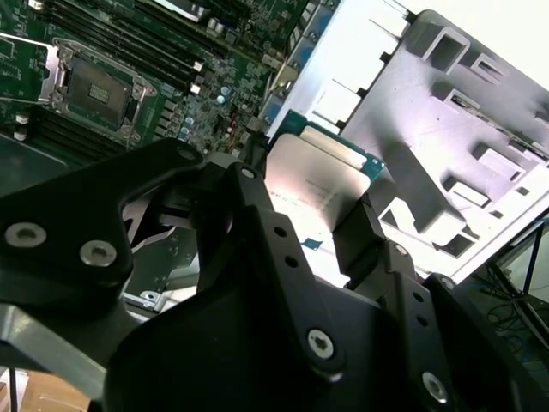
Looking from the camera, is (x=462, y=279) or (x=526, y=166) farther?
(x=462, y=279)

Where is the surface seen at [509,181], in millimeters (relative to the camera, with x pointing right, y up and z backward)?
(277, 27, -396)

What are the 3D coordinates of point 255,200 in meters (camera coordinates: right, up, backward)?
(-0.005, 0.001, -0.101)

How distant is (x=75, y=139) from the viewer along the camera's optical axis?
0.365 meters

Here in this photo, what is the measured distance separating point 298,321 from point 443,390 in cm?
3.3

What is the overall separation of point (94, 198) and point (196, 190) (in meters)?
0.032

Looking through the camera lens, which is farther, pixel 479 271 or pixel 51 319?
pixel 479 271

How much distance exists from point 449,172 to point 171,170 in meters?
0.376

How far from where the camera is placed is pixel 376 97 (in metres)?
0.350

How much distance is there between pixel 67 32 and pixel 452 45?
0.348 m

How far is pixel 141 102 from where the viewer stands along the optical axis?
0.338 m

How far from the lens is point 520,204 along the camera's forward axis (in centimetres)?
42.1

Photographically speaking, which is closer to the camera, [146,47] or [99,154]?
[146,47]

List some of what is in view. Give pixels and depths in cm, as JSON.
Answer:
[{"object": "cpu", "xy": [313, 184], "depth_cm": 14.2}]

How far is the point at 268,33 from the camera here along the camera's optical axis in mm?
307

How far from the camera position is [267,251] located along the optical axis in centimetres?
7.9

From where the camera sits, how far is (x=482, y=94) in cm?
34.3

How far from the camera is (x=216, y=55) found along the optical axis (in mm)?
316
